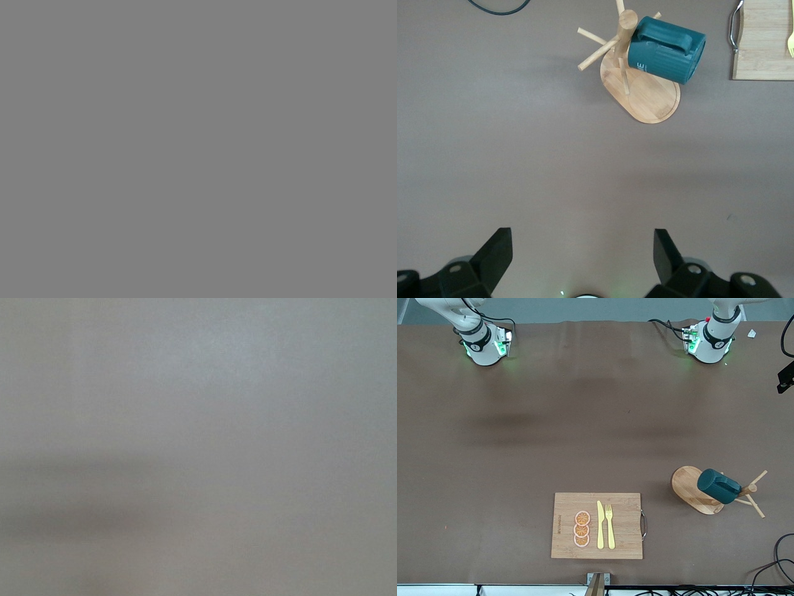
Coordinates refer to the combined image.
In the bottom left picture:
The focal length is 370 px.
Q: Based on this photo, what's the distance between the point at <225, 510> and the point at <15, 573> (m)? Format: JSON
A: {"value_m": 0.398}
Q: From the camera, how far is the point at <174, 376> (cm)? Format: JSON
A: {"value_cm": 61.1}
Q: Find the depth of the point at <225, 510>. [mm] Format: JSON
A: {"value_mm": 650}
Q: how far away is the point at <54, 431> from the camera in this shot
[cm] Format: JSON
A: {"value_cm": 60.5}
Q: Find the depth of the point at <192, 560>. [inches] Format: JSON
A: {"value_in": 25.9}
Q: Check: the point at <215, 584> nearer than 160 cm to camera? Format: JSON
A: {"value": true}
